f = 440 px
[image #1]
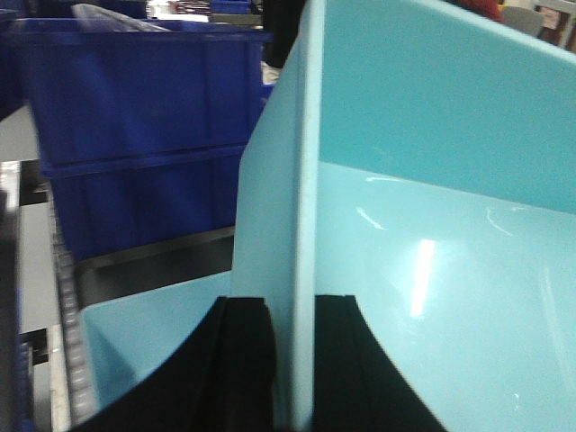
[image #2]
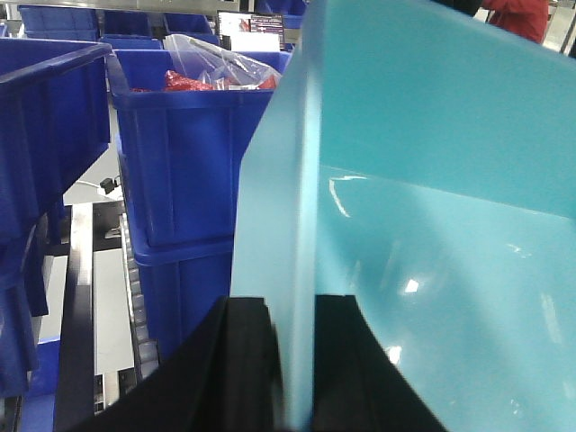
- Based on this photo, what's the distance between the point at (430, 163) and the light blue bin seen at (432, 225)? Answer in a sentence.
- It's about 3.5 cm.
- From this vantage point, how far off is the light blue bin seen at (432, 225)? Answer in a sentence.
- It's about 24.8 cm away.
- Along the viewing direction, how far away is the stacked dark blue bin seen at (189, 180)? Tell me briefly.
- 50.1 cm, roughly.
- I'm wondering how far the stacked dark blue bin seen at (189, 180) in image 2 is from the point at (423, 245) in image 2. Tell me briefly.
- Somewhere around 31.7 cm.
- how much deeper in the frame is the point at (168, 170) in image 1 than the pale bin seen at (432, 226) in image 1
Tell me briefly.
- Looks like 44.2 cm.
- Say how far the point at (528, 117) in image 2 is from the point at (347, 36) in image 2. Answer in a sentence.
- It comes to 11.8 cm.
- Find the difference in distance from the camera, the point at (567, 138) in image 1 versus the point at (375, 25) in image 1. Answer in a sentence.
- The gap is 5.8 cm.
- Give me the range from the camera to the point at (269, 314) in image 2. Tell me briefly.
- Estimated at 11.0 cm.
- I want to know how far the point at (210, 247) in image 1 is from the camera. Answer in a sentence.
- It's 75.4 cm away.
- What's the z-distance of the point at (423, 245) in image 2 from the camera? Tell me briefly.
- Close to 24.3 cm.
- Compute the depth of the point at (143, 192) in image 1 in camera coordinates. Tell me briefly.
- Looks like 67.9 cm.
